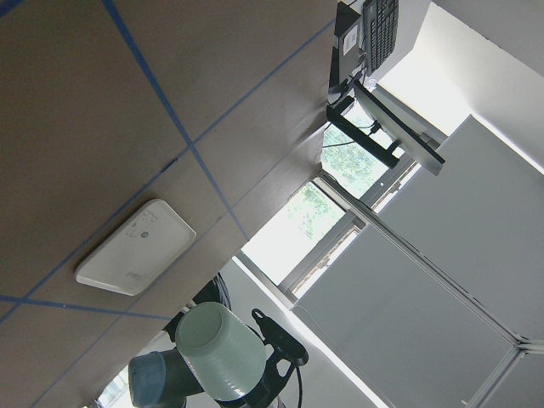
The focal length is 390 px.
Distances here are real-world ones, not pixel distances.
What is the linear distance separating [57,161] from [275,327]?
38.9 cm

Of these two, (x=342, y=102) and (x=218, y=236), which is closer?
(x=218, y=236)

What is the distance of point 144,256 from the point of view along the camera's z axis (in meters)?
0.915

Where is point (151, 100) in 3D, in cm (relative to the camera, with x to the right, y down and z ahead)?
(-17.8, -15.5, 58.3)

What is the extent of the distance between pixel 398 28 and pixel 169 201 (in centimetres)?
109.0

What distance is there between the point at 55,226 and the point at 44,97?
0.245 m

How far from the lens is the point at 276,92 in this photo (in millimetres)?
846

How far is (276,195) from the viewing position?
135.6 cm

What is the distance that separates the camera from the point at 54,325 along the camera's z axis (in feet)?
2.734

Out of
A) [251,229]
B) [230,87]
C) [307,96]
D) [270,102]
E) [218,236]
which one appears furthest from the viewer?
[251,229]

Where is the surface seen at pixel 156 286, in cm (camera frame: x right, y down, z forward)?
(-32.6, 23.0, 111.7)

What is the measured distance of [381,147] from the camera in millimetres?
1279

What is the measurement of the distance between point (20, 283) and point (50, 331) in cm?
23.4

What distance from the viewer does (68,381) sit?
1.107 meters

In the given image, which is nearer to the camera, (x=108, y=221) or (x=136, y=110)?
(x=136, y=110)

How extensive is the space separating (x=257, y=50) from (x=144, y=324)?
93.9 cm

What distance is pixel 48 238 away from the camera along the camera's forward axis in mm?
626

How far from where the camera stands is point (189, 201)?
0.898 m

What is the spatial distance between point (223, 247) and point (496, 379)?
3.213 feet

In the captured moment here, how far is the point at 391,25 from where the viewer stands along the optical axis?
130.0cm

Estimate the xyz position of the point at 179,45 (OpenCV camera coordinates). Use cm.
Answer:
(-12.8, -22.2, 54.7)

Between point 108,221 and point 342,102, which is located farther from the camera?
point 342,102

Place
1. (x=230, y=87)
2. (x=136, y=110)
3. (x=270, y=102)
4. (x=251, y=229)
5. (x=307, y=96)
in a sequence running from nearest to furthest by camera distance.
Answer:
1. (x=136, y=110)
2. (x=230, y=87)
3. (x=270, y=102)
4. (x=307, y=96)
5. (x=251, y=229)
